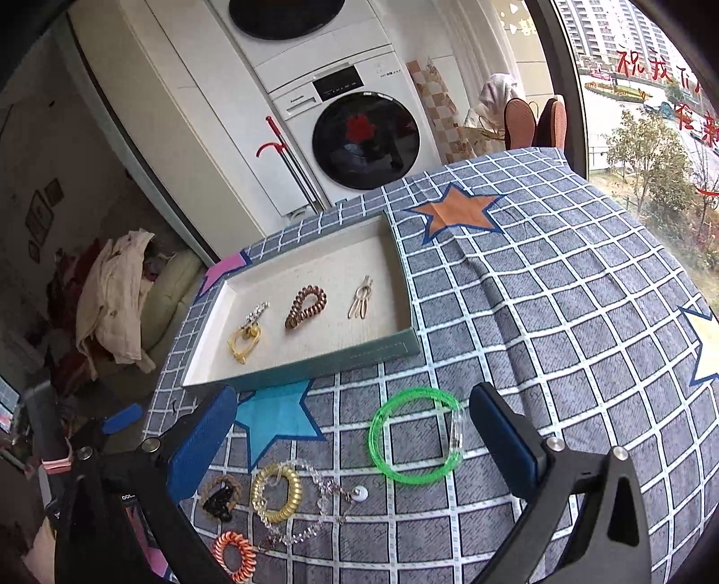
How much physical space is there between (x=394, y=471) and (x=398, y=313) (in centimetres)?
15.1

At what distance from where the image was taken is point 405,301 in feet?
0.907

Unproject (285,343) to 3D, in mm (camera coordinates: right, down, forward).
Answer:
(-77, 42, 309)

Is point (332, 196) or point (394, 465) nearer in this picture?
point (394, 465)

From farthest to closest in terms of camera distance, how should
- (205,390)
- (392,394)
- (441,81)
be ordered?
(441,81), (205,390), (392,394)

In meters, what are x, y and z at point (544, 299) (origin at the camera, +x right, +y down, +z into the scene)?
(0.173, -0.007, 0.205)

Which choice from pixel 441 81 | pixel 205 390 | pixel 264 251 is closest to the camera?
pixel 205 390

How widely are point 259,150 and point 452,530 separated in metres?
1.187

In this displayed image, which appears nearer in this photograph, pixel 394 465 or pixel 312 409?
pixel 394 465

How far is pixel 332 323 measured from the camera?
0.299 m

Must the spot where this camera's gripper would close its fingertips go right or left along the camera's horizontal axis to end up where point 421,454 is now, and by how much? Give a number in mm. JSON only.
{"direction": "right", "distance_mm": 49}

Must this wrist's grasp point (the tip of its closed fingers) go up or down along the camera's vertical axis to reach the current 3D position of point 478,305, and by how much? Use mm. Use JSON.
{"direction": "up", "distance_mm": 38}

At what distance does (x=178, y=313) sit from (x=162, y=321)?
0.081 m

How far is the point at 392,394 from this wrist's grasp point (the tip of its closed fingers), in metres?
0.101

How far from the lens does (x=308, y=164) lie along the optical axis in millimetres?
1157

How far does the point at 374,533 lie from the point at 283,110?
1344mm

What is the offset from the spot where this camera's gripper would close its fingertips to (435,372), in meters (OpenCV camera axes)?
(0.067, 0.017, 0.084)

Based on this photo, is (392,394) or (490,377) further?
(392,394)

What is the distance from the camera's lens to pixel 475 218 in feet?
1.058

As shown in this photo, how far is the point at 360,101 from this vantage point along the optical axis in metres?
0.956

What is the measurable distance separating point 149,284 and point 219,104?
89.1cm

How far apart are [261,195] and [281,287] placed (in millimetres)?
1034

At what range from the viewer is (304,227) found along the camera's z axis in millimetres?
504

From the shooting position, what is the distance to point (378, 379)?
0.232 meters

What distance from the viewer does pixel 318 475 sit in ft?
0.629

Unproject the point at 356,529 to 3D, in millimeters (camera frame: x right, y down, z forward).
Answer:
(3, 160, 151)

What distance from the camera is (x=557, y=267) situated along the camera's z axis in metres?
0.221
